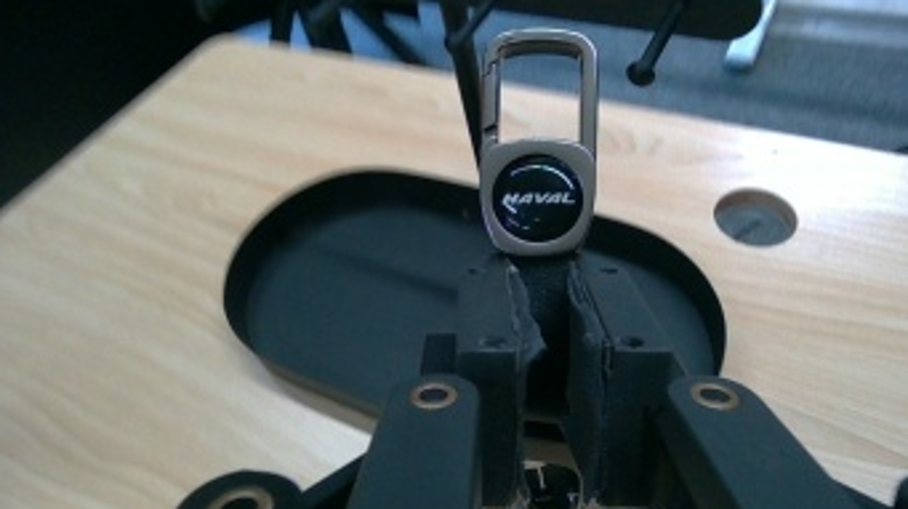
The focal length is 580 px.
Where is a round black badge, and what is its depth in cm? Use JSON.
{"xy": [539, 195], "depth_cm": 10.7}
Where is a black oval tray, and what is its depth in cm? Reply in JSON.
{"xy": [350, 262], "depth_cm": 38.8}
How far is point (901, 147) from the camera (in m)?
1.292
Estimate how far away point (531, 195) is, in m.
0.108
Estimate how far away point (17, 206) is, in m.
0.473
